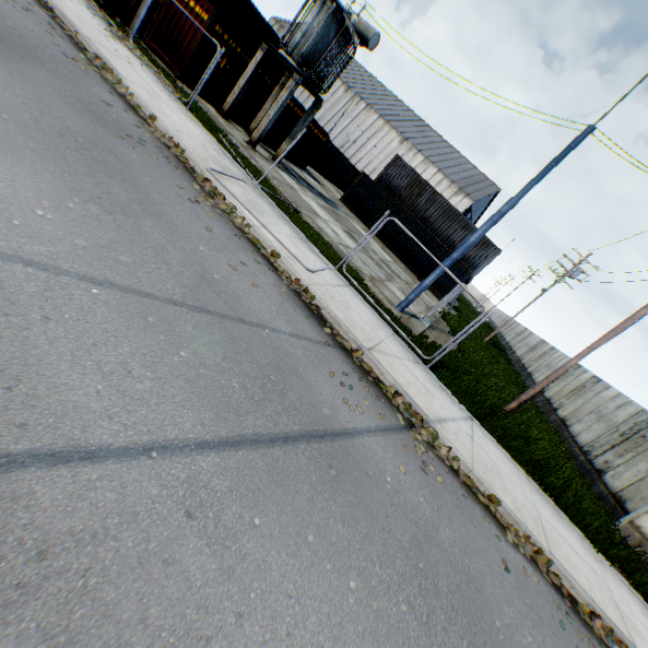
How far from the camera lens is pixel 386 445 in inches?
208

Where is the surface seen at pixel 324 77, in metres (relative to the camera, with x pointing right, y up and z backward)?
(0.02, 11.00, -15.44)

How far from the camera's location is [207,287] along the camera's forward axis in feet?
16.2

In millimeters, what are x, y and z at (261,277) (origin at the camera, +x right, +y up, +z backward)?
(-1158, 884, -6560)

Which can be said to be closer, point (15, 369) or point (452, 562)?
point (15, 369)

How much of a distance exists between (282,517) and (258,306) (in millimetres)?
3278

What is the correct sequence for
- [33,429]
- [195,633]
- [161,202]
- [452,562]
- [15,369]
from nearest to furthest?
[195,633] < [33,429] < [15,369] < [452,562] < [161,202]

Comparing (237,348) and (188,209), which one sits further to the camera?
(188,209)

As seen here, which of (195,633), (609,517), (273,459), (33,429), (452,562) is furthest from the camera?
(609,517)

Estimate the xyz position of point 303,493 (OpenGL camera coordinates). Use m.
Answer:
(-0.20, -1.65, -3.44)

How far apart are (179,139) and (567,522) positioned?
1317 centimetres

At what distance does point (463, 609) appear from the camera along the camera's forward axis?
3.86 meters

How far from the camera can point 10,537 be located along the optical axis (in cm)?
184

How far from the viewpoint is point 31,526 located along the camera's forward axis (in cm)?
193

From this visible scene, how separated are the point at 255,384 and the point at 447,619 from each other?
10.3ft

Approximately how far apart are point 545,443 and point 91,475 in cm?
1449

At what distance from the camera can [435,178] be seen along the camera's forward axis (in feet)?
171

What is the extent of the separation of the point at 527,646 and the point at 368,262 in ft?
43.8

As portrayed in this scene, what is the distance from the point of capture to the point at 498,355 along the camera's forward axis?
28087 millimetres

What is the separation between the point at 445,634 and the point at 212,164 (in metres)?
9.96

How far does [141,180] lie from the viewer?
5.91 meters

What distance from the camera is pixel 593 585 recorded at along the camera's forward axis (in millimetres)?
6558

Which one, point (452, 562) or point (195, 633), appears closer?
point (195, 633)
